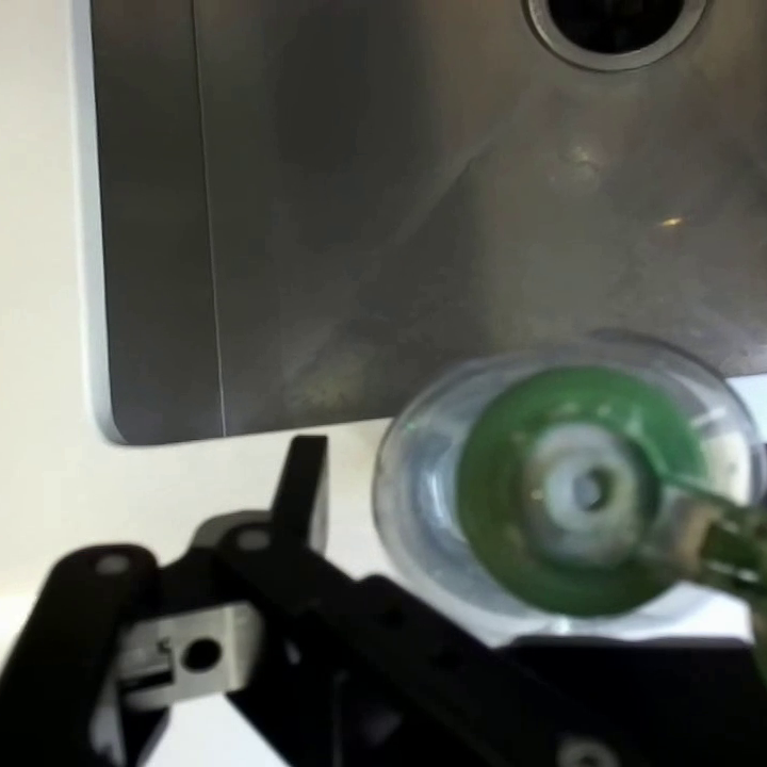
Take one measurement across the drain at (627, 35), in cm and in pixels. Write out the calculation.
Physical size ≈ 9.3 cm
Edge pixels: (538, 35), (688, 35)
Size in the image = 688 − 538 = 150 px
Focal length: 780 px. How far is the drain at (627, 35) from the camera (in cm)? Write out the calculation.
Depth = focal length × physical size / size in the image = 780 × 9.3 / 150 = 48.4 cm
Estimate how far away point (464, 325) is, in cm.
48.8
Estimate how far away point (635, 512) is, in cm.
8.7
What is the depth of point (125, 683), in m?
0.09
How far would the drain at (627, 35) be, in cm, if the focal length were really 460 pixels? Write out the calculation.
Depth = focal length × physical size / size in the image = 460 × 9.3 / 150 = 28.5 cm
